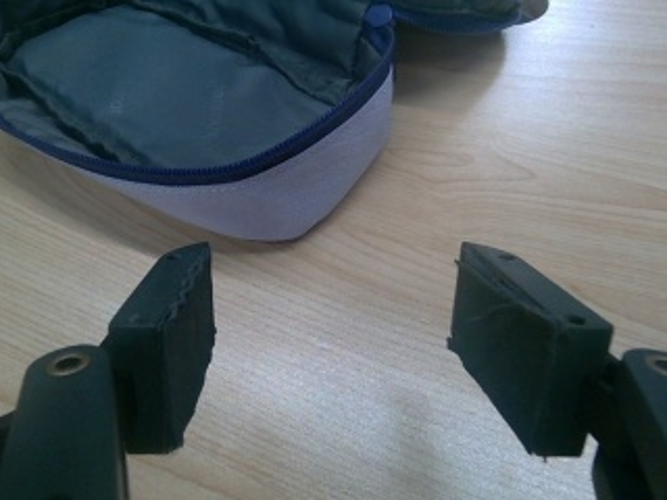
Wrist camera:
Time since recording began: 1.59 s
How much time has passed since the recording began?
1.59 seconds have passed since the recording began.
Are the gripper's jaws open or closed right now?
The gripper is open, with a clear gap between its two jaws.
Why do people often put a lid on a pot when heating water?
A lid keeps heat in, so the water boils sooner.
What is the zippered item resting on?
It is resting on a light wood-grain surface.
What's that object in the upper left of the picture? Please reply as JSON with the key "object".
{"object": "unzipped pouch"}
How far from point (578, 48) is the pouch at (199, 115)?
19.6 centimetres
